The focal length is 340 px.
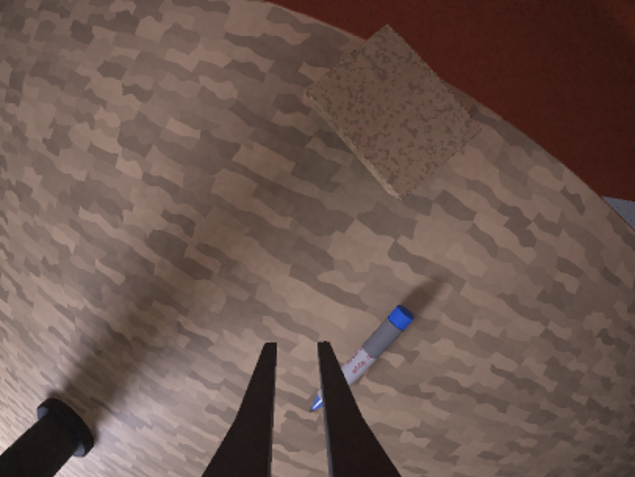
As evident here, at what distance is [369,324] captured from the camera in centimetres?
25.0

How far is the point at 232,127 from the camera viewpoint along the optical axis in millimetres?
228

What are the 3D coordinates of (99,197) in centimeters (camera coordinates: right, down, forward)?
(-18.5, -3.4, 24.8)

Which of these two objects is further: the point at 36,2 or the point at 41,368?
the point at 41,368

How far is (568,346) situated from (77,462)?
0.628 meters

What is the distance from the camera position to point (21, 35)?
0.220 metres

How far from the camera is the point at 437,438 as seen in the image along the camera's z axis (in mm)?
270

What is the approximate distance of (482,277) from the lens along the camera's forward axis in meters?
0.236

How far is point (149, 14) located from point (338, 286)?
0.267 meters

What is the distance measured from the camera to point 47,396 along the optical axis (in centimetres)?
31.1

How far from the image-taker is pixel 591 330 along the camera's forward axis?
0.237 meters

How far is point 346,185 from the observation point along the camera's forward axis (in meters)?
0.231

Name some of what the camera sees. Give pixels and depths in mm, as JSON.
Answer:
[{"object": "box", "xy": [393, 111], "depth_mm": 165}, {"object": "marker", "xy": [373, 347], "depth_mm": 238}]

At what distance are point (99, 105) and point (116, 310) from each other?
0.599ft

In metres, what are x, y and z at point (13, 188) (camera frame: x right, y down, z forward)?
(-0.318, -0.051, 0.255)

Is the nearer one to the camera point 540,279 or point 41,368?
point 540,279

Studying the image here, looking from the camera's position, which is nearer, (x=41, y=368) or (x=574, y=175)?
(x=574, y=175)

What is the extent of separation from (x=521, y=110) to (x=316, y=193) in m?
0.836
